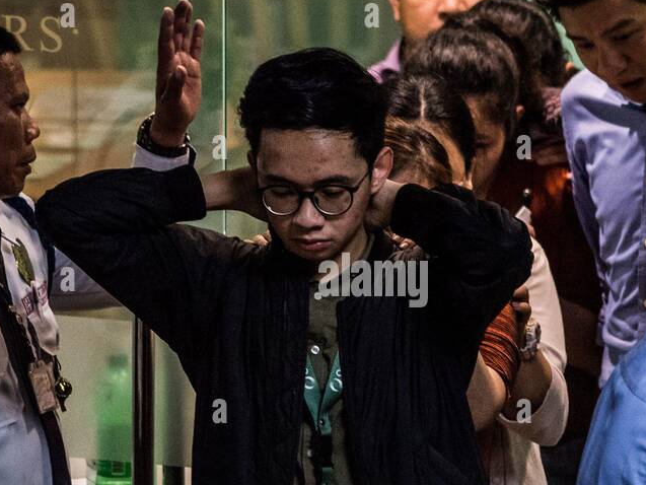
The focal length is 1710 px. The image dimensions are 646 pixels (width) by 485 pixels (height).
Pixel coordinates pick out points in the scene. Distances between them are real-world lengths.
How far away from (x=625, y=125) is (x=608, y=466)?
123cm

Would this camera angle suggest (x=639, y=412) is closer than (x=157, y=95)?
Yes

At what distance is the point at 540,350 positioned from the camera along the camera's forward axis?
2.81m

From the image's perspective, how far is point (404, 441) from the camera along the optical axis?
253 centimetres

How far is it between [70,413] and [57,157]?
0.51 m

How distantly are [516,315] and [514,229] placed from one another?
0.93 ft

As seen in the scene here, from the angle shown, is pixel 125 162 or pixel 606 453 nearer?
pixel 606 453

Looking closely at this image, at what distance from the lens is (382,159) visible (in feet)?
8.50

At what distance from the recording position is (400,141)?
2865 mm

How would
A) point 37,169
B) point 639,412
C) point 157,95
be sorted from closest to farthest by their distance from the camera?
point 639,412, point 157,95, point 37,169

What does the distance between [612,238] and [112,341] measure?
1.02 m

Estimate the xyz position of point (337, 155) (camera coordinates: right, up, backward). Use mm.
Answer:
(21, 127, -2514)

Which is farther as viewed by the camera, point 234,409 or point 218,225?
point 218,225

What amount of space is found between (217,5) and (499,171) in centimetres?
69

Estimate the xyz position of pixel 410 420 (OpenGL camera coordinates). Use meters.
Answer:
(0.13, -0.26, -2.54)

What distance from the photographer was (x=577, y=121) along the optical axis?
342 cm

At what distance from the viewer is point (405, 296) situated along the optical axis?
2.58m

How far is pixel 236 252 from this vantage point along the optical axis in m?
2.67

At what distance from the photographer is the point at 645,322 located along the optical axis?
3.26 meters

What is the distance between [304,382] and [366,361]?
97 millimetres

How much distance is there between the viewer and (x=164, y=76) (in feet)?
9.47

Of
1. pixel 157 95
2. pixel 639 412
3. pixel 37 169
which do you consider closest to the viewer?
pixel 639 412

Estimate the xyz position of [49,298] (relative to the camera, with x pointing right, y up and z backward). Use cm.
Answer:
(-49, -10, -307)
